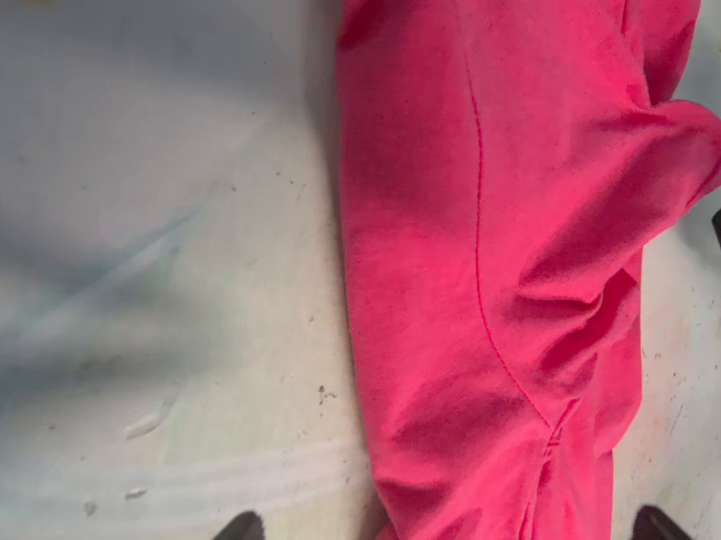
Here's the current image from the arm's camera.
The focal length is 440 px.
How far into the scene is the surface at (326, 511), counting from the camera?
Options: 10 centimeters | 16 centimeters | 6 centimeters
16 centimeters
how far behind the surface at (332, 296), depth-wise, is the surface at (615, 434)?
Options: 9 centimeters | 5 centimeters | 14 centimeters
9 centimeters
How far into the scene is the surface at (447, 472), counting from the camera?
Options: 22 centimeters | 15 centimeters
15 centimeters
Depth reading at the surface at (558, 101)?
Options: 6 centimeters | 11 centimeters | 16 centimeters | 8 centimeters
16 centimeters
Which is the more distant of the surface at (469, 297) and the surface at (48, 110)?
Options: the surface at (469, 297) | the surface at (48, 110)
the surface at (469, 297)
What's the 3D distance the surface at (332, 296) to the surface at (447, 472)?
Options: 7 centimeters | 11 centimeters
7 centimeters
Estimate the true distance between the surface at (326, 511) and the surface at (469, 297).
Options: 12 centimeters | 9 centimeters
9 centimeters
